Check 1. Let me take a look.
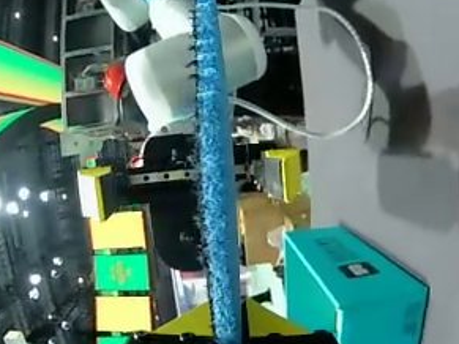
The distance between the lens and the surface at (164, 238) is 9.9 in.
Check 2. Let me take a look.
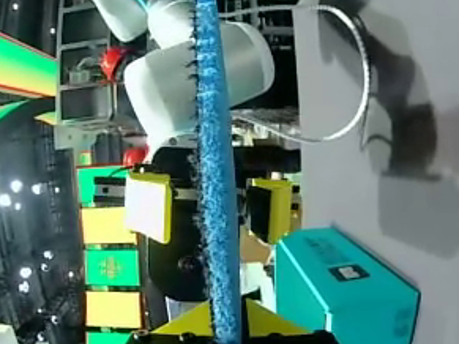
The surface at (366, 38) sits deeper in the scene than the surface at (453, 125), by 7.6 in.
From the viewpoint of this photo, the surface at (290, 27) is 94.9 in away.
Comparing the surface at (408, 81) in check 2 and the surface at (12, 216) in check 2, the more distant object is the surface at (12, 216) in check 2.
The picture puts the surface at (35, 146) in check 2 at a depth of 228.2 in.
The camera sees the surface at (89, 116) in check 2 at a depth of 88.8 in.
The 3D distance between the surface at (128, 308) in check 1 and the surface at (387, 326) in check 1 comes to 291.3 in.
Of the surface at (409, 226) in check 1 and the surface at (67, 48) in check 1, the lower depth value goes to the surface at (409, 226) in check 1.
